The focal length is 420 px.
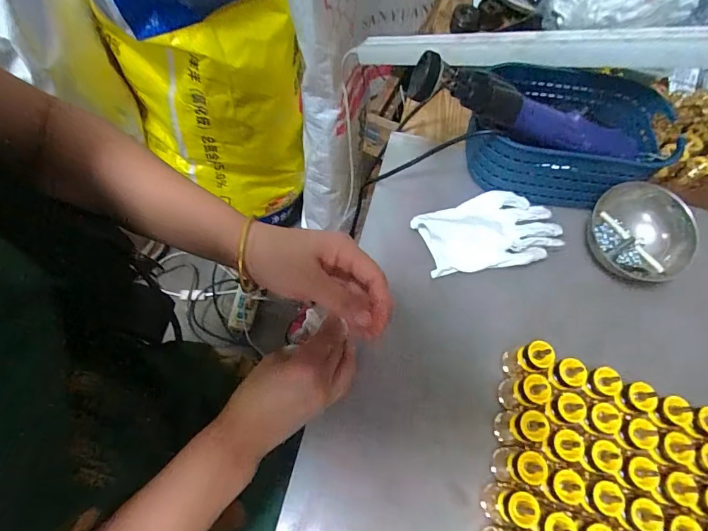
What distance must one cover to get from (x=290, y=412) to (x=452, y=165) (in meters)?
0.341

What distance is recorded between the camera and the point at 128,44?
0.674 m

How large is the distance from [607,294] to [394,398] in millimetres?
266

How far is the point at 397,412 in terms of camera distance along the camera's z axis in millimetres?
411

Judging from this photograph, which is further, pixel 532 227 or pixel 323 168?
pixel 323 168

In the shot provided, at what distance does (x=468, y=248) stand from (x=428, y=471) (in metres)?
0.238

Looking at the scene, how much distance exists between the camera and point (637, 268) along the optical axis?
47.1 cm

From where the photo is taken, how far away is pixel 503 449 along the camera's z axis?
395mm

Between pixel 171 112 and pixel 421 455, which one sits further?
pixel 171 112

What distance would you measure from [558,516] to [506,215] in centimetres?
32.6

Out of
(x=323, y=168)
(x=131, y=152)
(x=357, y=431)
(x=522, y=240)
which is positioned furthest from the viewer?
(x=323, y=168)

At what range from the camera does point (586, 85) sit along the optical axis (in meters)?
0.514

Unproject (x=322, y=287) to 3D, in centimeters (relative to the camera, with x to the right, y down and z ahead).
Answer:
(-2.3, 1.6, 31.7)

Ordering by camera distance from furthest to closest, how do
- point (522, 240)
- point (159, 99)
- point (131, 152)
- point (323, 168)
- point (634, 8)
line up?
point (323, 168) → point (159, 99) → point (634, 8) → point (522, 240) → point (131, 152)

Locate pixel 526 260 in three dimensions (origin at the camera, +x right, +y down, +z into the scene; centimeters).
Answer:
(19.5, -0.6, 47.9)

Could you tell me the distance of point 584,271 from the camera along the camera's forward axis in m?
0.469

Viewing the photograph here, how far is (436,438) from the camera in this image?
0.408 metres

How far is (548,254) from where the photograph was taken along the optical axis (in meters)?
0.475

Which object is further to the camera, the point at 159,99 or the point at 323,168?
the point at 323,168

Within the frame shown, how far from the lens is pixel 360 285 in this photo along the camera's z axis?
12.59 inches

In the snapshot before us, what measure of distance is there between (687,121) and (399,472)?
585 millimetres

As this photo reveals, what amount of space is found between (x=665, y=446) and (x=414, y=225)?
0.310m

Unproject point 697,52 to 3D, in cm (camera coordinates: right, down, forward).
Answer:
(47.9, -29.7, 58.9)
